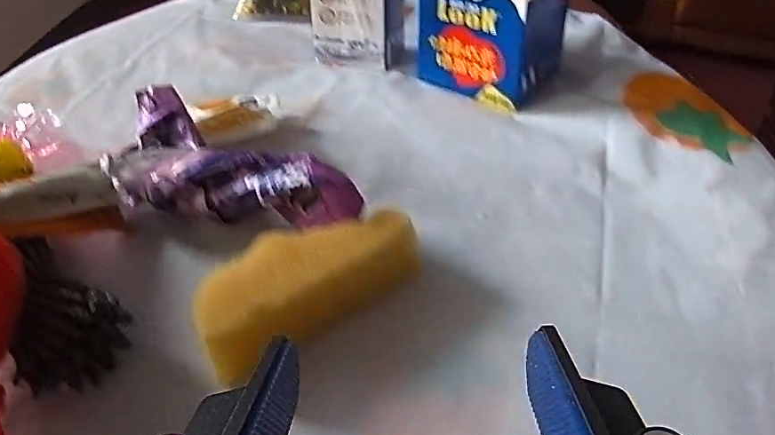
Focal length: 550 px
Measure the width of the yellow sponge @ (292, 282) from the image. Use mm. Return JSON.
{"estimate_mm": 39}

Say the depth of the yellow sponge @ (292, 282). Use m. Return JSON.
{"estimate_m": 0.178}

